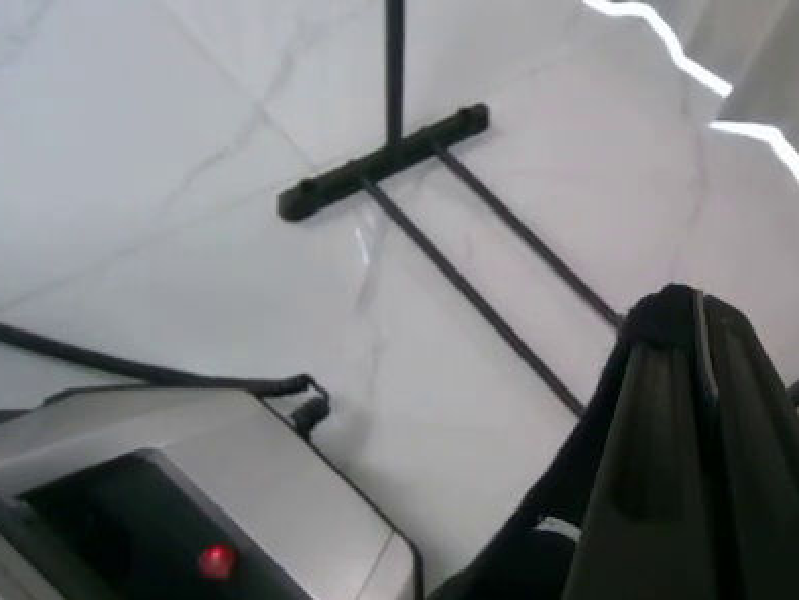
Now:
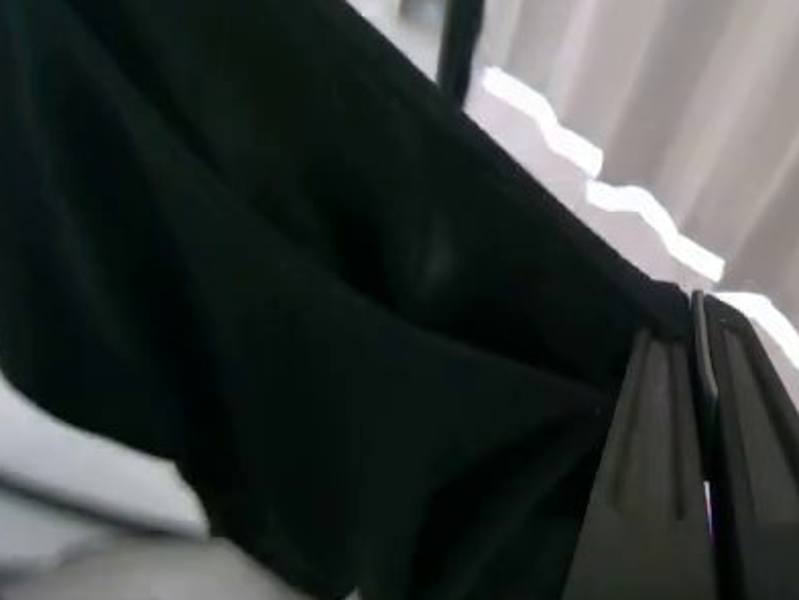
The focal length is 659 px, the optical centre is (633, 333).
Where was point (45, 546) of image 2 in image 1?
[45, 396]
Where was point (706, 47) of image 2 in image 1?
out of view
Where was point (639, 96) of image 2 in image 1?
out of view
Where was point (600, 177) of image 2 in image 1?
out of view
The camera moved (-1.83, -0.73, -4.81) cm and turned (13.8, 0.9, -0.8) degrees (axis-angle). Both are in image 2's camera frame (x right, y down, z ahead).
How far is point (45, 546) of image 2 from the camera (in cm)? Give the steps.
In image 1: (45, 396)
Lens distortion: too large to triangulate
Estimated depth: about 79.3 cm
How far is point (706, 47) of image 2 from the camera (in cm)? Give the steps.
In image 1: out of view, so can't triangulate
Estimated depth: about 140.7 cm
